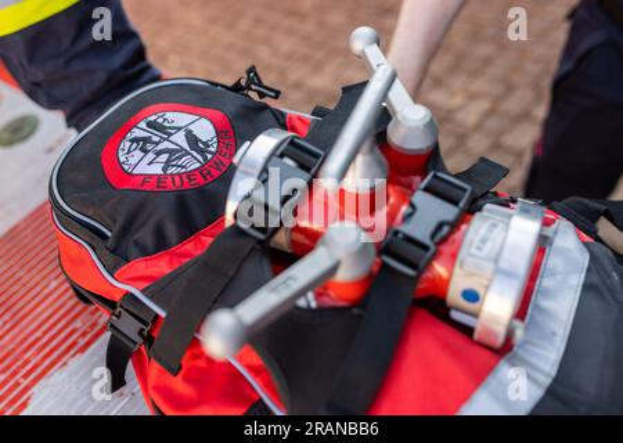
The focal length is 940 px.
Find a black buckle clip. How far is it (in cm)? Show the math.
Pixel: (425, 223)
Endpoints: (395, 267), (456, 179)
Size in pixels = sqrt((456 - 395)**2 + (267 - 179)**2) = 107 px
True size ~ 7.9 cm
Distance from the camera = focal length * true size / size in pixels = 940 * 7.9 / 107 = 69.4 cm
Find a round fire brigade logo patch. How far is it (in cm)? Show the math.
Pixel: (169, 148)
Endpoints: (103, 162), (233, 136)
Size in pixels = sqrt((233 - 103)**2 + (162 - 136)**2) = 133 px
True size ~ 11.9 cm
Distance from the camera = focal length * true size / size in pixels = 940 * 11.9 / 133 = 84.1 cm
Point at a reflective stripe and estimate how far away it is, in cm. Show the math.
Pixel: (537, 334)
Endpoints: (501, 413), (580, 241)
Size in pixels = sqrt((580 - 501)**2 + (413 - 241)**2) = 189 px
True size ~ 13.9 cm
Distance from the camera = focal length * true size / size in pixels = 940 * 13.9 / 189 = 69.1 cm
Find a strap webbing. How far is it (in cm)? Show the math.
Pixel: (396, 290)
Endpoints: (341, 411), (449, 176)
Size in pixels = sqrt((449 - 341)**2 + (411 - 176)**2) = 259 px
True size ~ 18.5 cm
Distance from the camera = focal length * true size / size in pixels = 940 * 18.5 / 259 = 67.1 cm
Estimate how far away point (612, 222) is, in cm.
83.9
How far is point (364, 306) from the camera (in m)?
0.669
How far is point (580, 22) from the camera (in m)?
1.124
